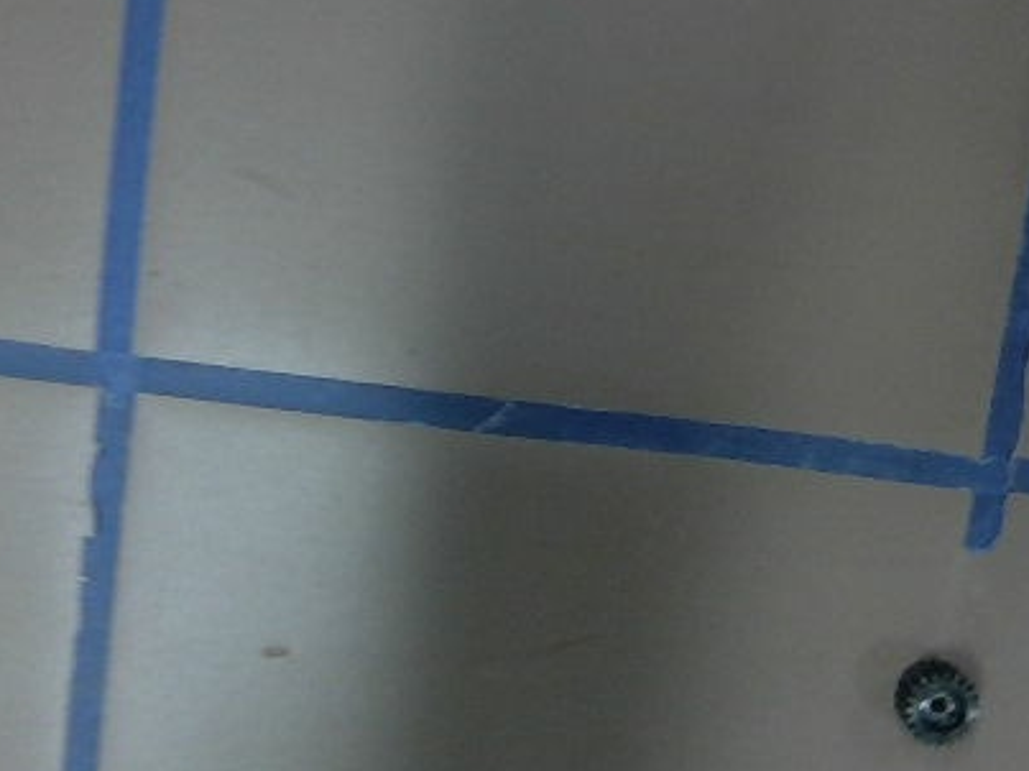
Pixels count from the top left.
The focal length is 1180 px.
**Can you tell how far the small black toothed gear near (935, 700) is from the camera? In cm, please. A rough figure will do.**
About 33 cm.

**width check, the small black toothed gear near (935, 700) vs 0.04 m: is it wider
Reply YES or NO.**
NO.

